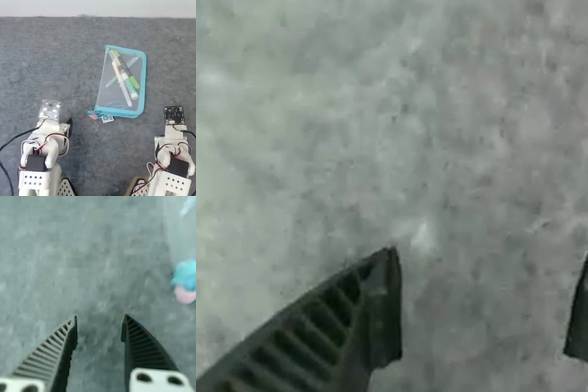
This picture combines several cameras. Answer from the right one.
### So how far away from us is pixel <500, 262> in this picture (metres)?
0.135 metres.

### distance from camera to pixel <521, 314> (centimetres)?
13.5 centimetres.

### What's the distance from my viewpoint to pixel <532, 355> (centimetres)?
13.5 centimetres.

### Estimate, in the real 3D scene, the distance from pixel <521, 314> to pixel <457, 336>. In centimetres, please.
1.3 centimetres.

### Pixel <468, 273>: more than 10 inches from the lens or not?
No.

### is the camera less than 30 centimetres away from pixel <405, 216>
Yes.

